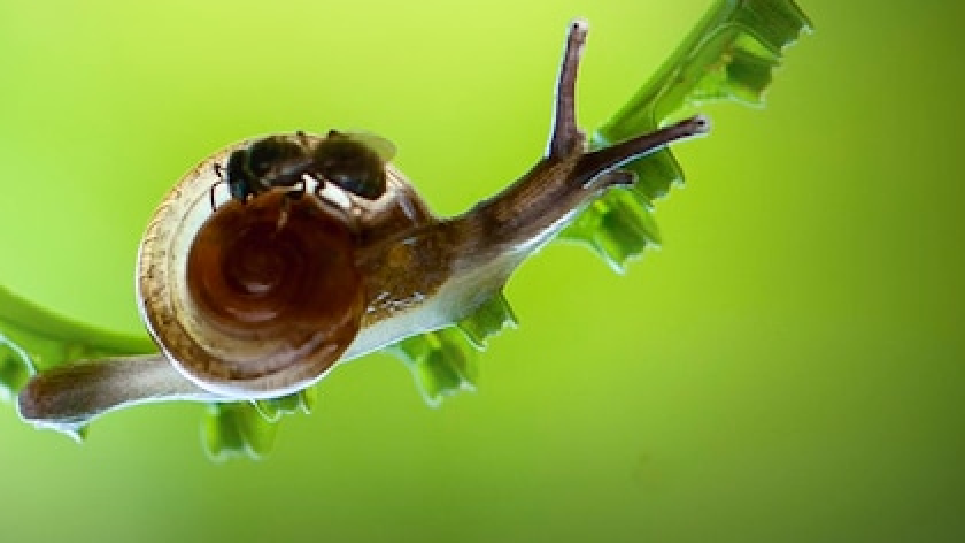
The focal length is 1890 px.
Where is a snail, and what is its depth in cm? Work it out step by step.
Position in the image: (322, 263)
Opposite edges: (19, 401), (701, 118)
Size in pixels = sqrt((701 - 19)**2 + (401 - 118)**2) = 738 px
Actual size ~ 2.4 cm
Depth = focal length * actual size / size in pixels = 1890 * 2.4 / 738 = 6.1 cm
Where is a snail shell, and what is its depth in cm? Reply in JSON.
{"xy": [263, 277], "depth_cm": 6.0}
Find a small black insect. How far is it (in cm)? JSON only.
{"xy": [311, 162], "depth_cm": 6.3}
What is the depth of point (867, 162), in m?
0.08
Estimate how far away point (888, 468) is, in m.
0.08
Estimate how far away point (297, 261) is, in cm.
6.0
